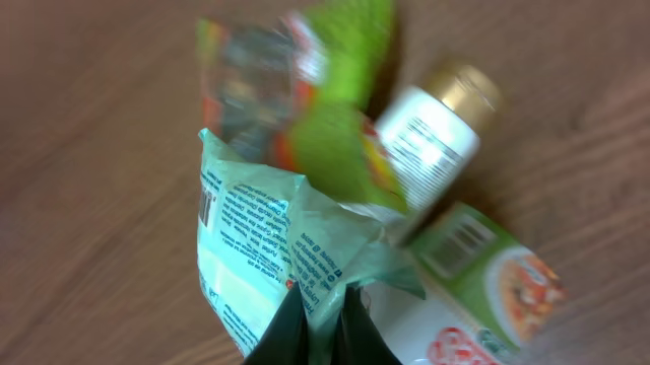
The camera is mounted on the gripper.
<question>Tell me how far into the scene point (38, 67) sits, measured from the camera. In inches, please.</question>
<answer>11.6 inches.</answer>
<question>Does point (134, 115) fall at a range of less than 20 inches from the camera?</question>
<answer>Yes.</answer>
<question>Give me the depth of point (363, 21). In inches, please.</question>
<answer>6.9 inches.</answer>
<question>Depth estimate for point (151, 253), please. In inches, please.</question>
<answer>11.1 inches.</answer>
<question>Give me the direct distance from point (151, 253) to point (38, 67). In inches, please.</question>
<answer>7.8 inches.</answer>
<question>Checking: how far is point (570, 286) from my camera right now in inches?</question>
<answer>8.4 inches.</answer>
